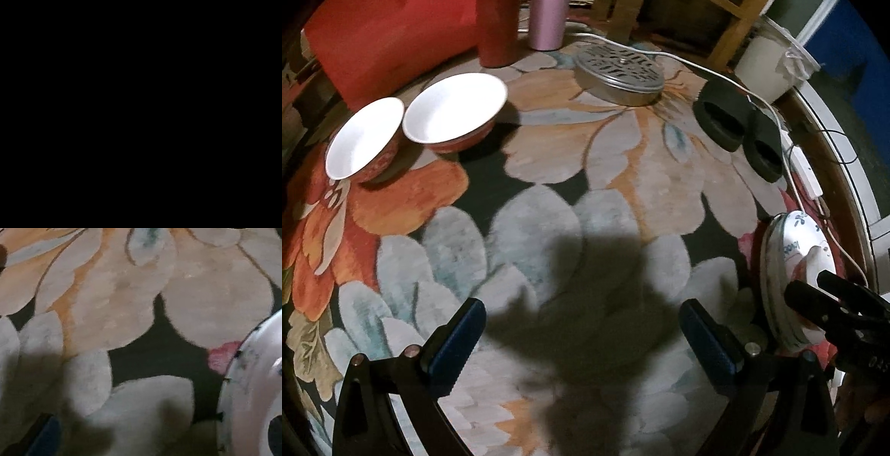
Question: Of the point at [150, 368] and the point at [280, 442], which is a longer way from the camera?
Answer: the point at [150, 368]

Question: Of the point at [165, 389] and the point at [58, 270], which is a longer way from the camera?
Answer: the point at [58, 270]

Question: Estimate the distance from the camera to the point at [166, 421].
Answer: 209 millimetres

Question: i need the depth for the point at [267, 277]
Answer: 237 millimetres

